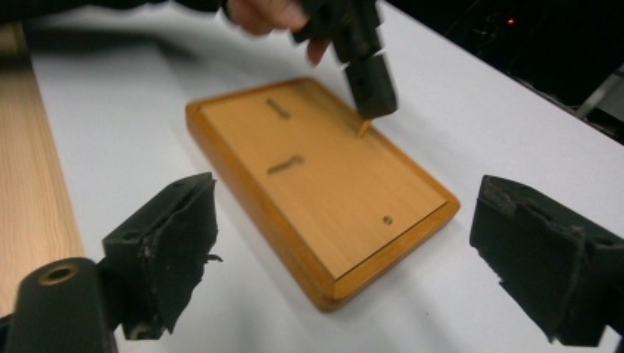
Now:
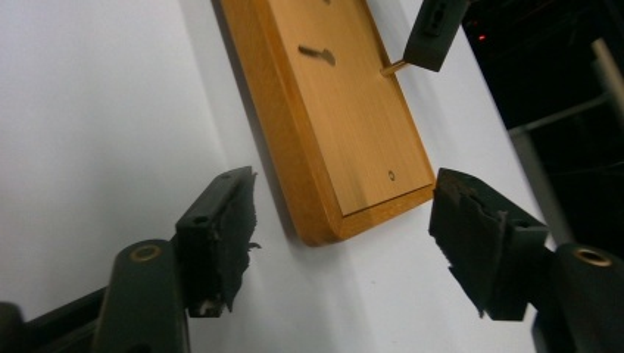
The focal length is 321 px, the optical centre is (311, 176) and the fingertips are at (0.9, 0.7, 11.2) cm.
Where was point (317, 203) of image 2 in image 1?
[310, 279]
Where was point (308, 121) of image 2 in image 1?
[286, 222]
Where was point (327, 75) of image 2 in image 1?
[299, 175]
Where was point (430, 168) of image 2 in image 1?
[441, 187]
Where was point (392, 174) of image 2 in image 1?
[388, 218]
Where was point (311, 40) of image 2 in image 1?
[277, 158]
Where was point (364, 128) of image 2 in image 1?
[347, 194]
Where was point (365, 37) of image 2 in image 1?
[330, 122]
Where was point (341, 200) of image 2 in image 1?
[330, 268]
